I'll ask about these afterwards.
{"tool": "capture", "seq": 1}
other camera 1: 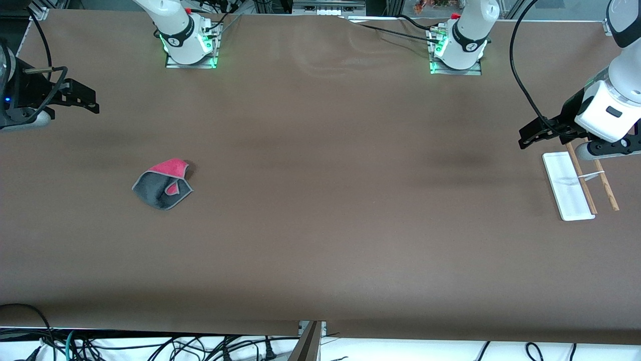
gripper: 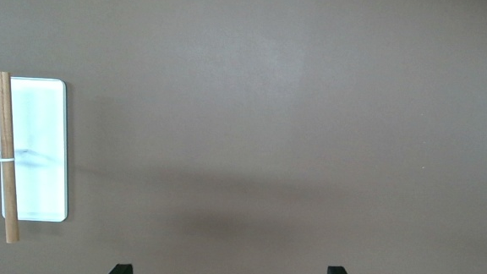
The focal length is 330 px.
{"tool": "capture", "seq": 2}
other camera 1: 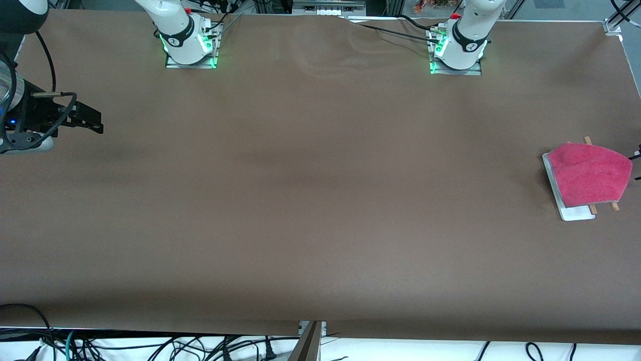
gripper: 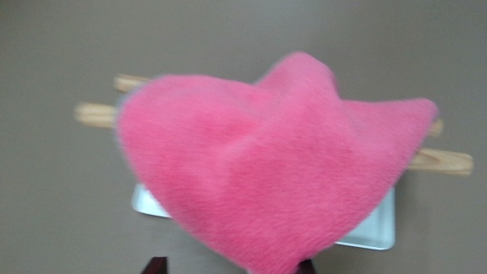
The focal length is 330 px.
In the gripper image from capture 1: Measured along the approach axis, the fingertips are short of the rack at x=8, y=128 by 11 inches.
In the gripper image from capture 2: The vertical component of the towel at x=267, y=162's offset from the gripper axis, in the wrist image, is 2 inches up.
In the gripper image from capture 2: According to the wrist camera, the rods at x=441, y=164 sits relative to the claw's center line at 2 inches up.
